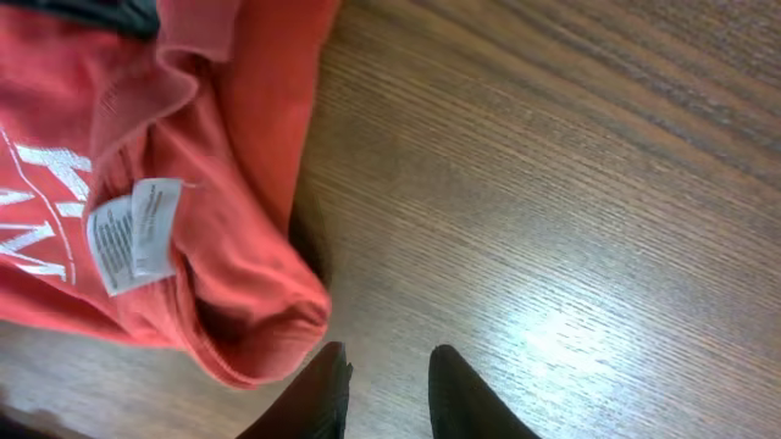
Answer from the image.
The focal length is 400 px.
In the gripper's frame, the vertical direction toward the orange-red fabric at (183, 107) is up.
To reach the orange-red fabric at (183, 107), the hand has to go left.
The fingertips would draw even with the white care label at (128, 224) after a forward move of 7.5 cm.
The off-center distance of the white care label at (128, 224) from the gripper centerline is 10.7 cm left.
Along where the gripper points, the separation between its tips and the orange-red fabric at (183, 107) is 7.8 cm.
